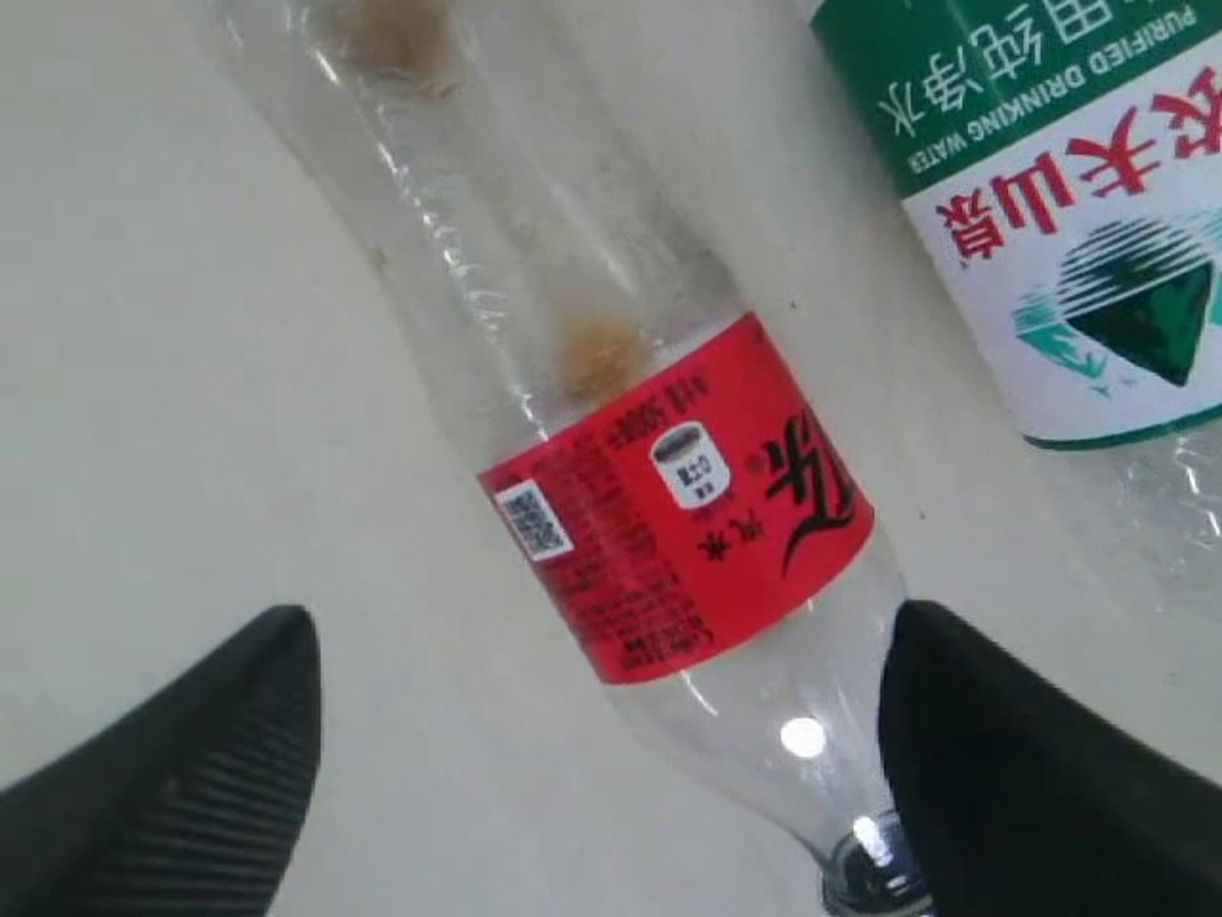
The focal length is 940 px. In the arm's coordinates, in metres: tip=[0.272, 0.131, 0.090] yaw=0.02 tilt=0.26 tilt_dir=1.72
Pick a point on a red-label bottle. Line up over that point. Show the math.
Red-label bottle: pixel (671, 497)
Spot straight below the gripper: (608, 583)
Error right in the picture: about 0.010 m
Error up in the picture: about 0.016 m
Picture right, in the arm's axes = (cos(yaw), sin(yaw)) = (cos(0.02), sin(0.02)) = (1.000, 0.020)
Picture up, in the arm's axes = (-sin(yaw), cos(yaw)) = (-0.020, 1.000)
Move = error right * picture right + error up * picture up = 0.010 * (1.000, 0.020) + 0.016 * (-0.020, 1.000) = (0.010, 0.016) m
New position = tip + move = (0.272, 0.131) + (0.010, 0.016) = (0.282, 0.147) m
Distance to move = sqrt(0.010^2 + 0.016^2) = 0.019 m
Lined up already (within 0.02 m)? 0.019 < 0.02, so yes
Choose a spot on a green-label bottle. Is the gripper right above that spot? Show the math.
Green-label bottle: pixel (1032, 251)
Spot straight below the gripper: (608, 583)
Error right in the picture: about 0.069 m
Error up in the picture: about 0.058 m
Picture right, in the arm's axes = (cos(yaw), sin(yaw)) = (cos(0.02), sin(0.02)) = (1.000, 0.020)
Picture up, in the arm's axes = (-sin(yaw), cos(yaw)) = (-0.020, 1.000)
Move = error right * picture right + error up * picture up = 0.069 * (1.000, 0.020) + 0.058 * (-0.020, 1.000) = (0.068, 0.059) m
New position = tip + move = (0.272, 0.131) + (0.068, 0.059) = (0.340, 0.190) m
Distance to move = sqrt(0.068^2 + 0.059^2) = 0.090 m
Lined up (within 0.02 m)? 0.090 >= 0.02, so no
